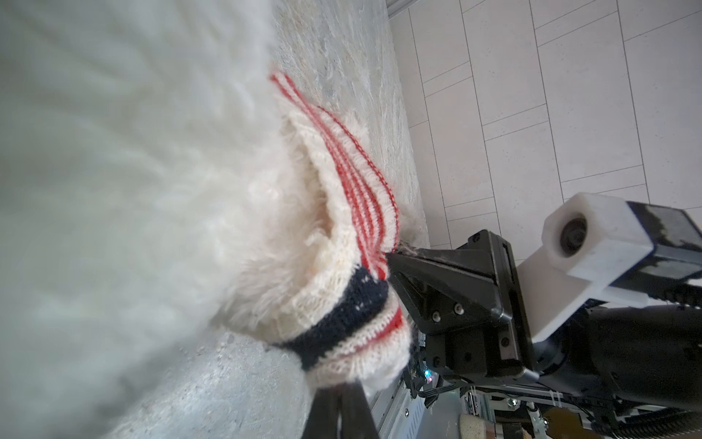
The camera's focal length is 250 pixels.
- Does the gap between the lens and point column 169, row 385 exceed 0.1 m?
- Yes
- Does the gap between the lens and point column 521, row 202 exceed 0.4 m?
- Yes
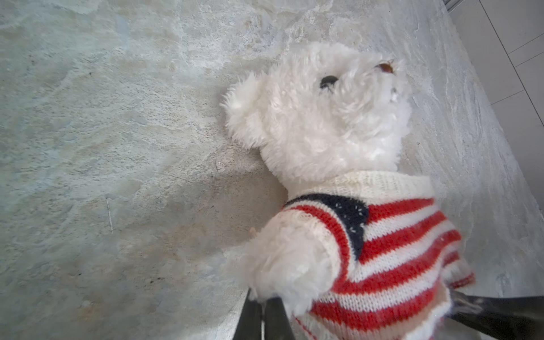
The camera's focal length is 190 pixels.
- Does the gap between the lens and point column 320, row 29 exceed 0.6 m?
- No
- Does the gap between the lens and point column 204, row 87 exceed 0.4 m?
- No
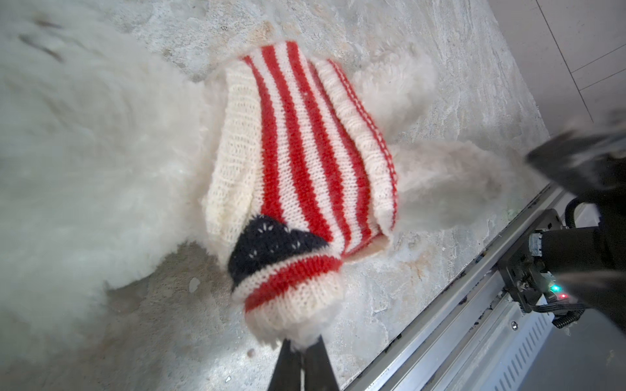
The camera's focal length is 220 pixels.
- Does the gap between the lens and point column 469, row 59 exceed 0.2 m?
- Yes
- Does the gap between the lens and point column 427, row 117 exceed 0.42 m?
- No
